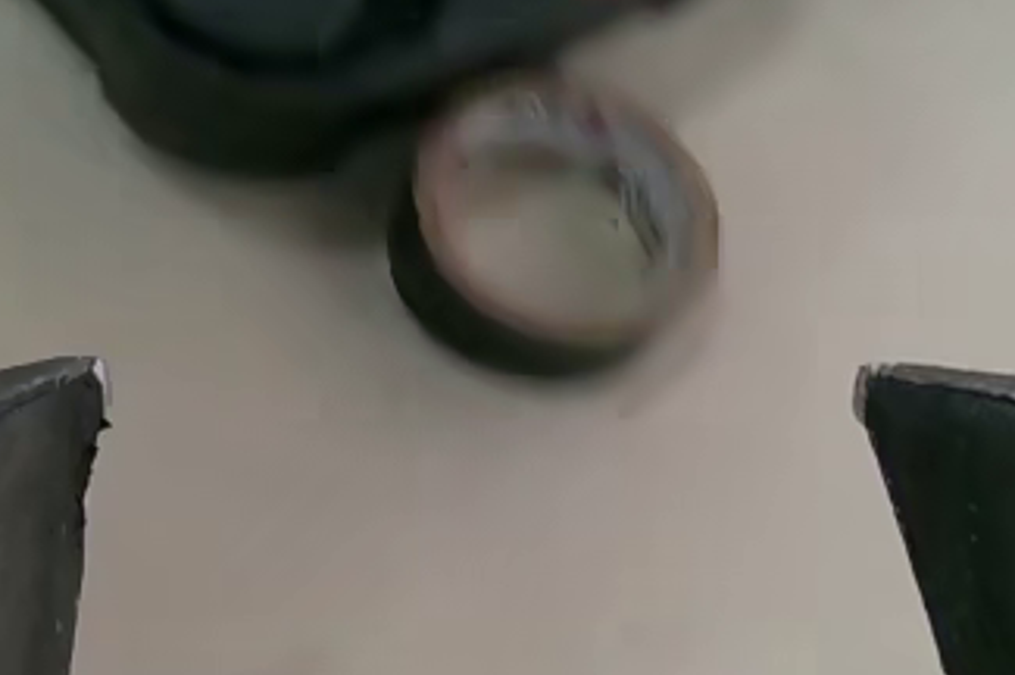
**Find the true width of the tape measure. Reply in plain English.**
The width across the tape measure works out to 2.1 in.

